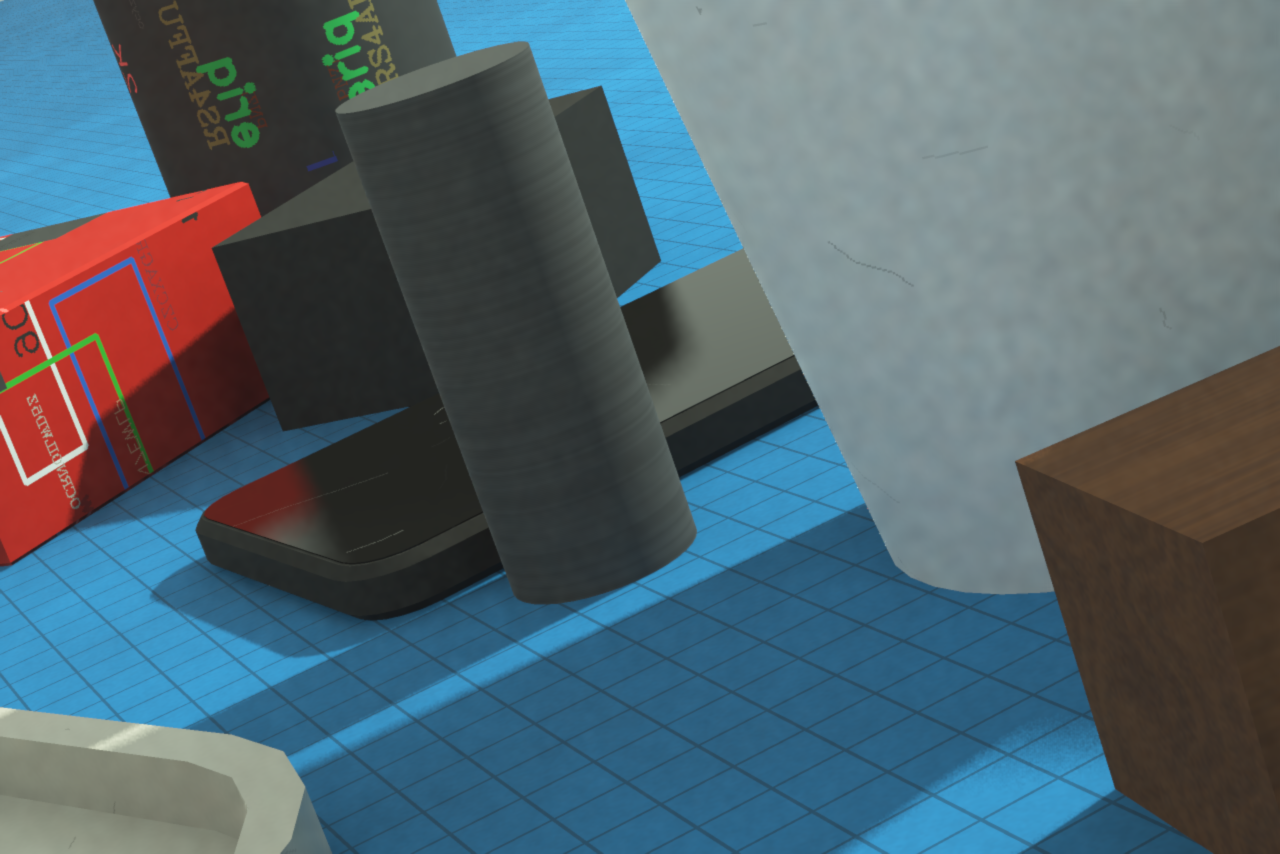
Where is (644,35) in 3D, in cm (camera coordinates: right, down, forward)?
(0.0, -4.2, 27.5)

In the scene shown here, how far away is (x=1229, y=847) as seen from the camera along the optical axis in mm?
206

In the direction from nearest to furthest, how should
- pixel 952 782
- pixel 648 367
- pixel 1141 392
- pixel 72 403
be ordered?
pixel 952 782, pixel 1141 392, pixel 648 367, pixel 72 403

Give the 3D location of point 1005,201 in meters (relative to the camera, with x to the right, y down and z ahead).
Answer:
(0.036, -0.022, 0.252)

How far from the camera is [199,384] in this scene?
0.466 m

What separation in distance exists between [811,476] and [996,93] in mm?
97

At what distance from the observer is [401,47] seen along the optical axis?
0.541 metres

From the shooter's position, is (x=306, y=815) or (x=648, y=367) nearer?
(x=306, y=815)

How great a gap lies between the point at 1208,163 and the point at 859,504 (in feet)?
0.264

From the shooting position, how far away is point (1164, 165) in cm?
25.1

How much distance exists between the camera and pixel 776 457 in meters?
0.348

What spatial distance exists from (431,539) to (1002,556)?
9.0 cm

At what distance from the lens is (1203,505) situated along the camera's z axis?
0.638 feet

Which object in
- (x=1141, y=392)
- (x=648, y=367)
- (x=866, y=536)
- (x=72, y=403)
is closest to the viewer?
(x=1141, y=392)

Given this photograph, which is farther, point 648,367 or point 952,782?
point 648,367

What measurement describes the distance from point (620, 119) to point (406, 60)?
0.120 meters

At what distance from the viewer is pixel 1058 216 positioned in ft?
0.828

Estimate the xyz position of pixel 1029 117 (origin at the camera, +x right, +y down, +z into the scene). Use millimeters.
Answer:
(38, -30, 248)

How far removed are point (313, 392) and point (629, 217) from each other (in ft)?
0.228

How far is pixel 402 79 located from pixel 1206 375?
0.112 metres

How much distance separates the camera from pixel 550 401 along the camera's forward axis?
1.023 feet

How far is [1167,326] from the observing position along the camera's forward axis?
257mm
